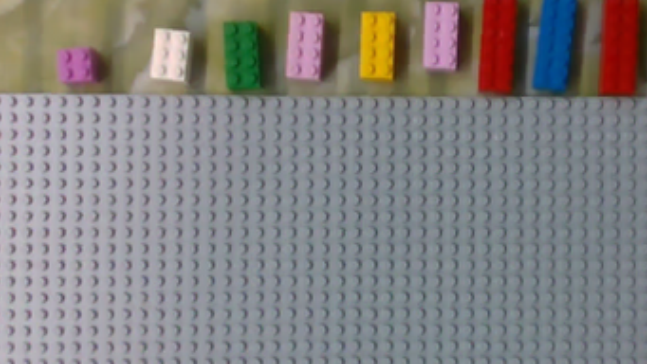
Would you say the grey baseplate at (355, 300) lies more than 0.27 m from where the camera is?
Yes.

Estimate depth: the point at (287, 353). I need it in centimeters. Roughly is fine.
42 cm.

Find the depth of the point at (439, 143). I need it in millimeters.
419 mm.

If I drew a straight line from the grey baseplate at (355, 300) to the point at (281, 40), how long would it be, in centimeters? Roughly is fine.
13 cm.

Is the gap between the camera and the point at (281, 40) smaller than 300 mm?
No.

